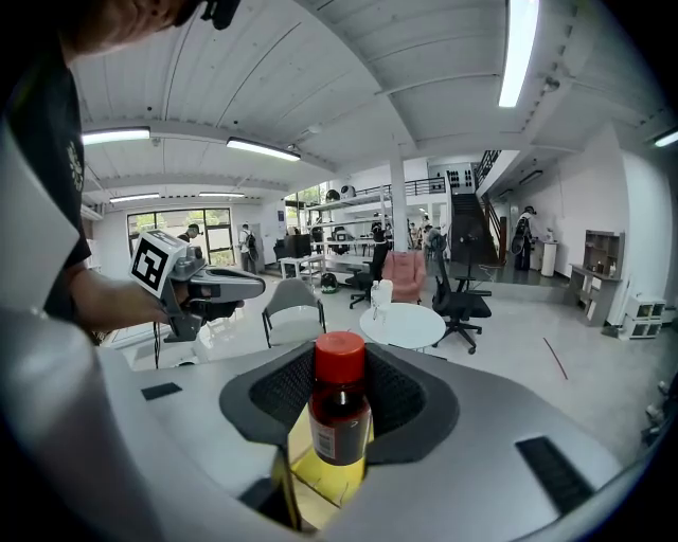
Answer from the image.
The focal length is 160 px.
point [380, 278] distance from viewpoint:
235.0 cm
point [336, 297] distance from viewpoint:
299.6 cm
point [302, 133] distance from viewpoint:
214.5 cm
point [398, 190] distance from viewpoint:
282.9 cm
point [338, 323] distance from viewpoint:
215.3 cm
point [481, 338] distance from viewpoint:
140.6 cm
